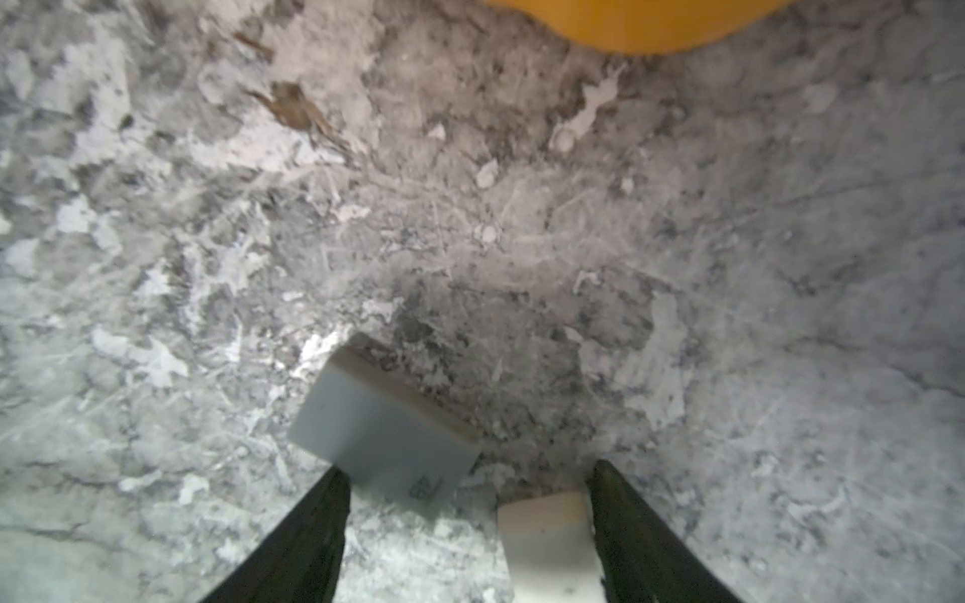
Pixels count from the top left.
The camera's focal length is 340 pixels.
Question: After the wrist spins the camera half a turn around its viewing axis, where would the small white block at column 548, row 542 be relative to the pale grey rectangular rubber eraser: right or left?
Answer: left

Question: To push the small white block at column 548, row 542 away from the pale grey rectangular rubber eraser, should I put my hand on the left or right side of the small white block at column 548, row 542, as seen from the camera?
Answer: left

